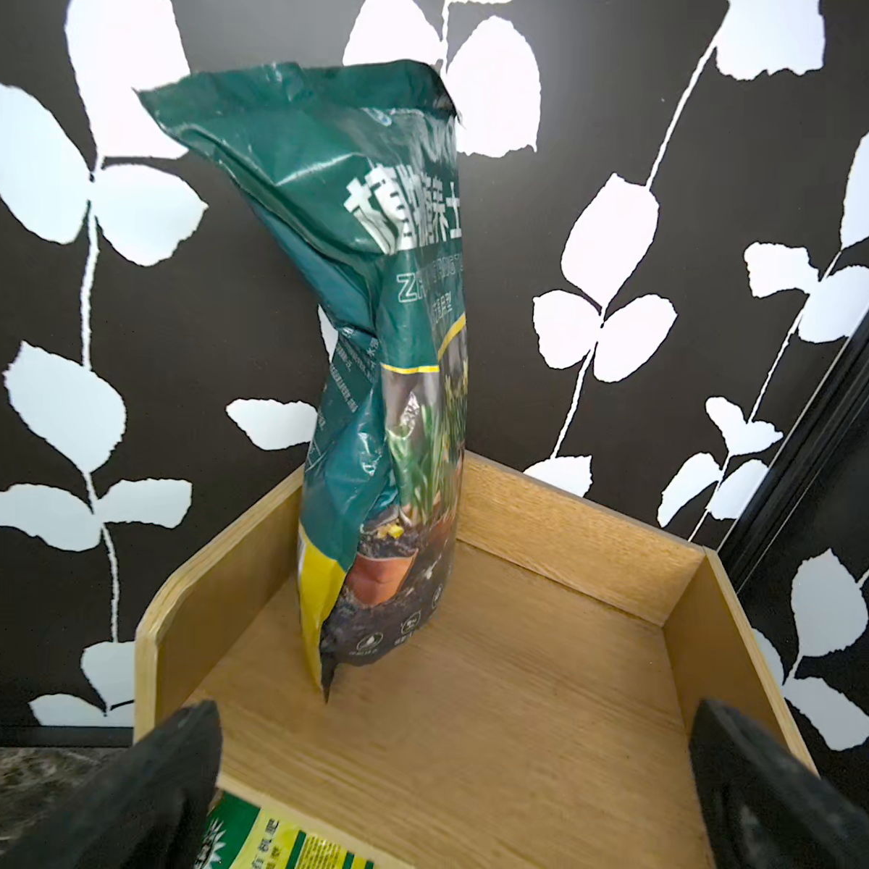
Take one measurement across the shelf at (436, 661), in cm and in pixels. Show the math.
Real size ≈ 34.6 cm
Endpoints: (136, 661), (764, 661)
Size in the image = 764 − 136 = 628 px
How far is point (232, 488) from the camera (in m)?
0.444
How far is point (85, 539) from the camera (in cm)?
44.1
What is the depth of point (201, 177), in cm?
33.3
